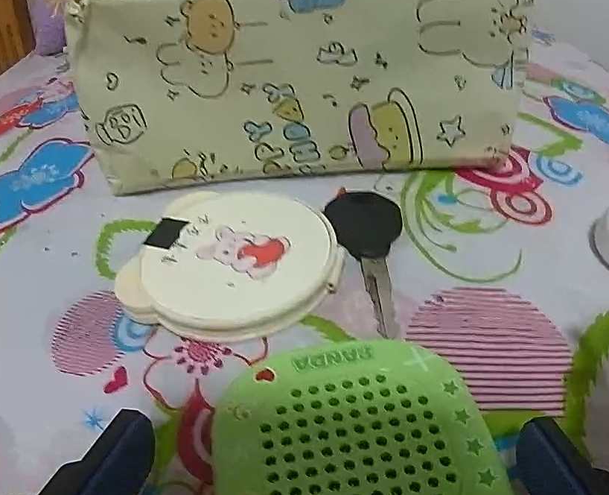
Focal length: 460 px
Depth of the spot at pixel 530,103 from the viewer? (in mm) 287
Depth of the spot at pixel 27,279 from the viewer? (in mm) 172
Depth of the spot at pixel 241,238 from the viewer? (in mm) 168
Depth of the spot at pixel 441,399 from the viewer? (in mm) 115
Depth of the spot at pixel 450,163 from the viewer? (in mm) 210
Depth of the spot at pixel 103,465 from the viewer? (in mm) 83
